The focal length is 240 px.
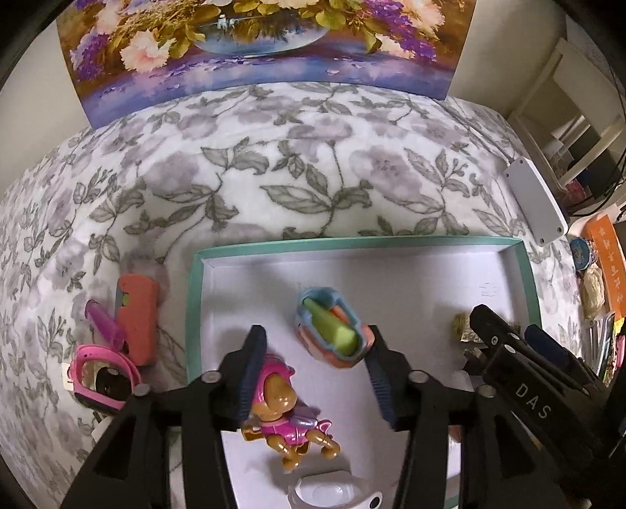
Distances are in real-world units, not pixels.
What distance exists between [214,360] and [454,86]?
521mm

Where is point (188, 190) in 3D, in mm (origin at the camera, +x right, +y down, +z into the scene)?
(-112, -60, 195)

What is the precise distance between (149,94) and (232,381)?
0.38m

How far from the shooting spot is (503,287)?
0.597 feet

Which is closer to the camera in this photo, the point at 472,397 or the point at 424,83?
the point at 472,397

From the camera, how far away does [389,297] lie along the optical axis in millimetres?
171

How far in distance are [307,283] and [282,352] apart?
0.169 feet

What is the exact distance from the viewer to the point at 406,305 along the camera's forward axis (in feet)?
0.56

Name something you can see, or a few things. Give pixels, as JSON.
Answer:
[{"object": "teal-rimmed white cardboard tray", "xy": [524, 275]}]

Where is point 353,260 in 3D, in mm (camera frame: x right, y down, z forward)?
(31, 5, 179)

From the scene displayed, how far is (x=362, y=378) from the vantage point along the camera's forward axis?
0.489ft

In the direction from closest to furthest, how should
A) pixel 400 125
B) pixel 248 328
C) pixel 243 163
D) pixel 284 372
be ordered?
pixel 284 372 < pixel 248 328 < pixel 243 163 < pixel 400 125

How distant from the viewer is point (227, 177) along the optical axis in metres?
0.20

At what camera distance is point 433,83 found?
0.26 m

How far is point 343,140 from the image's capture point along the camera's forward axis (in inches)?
8.92

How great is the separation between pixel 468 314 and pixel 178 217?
0.26 m

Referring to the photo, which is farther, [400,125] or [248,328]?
[400,125]

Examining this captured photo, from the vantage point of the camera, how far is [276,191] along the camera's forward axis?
7.86 inches
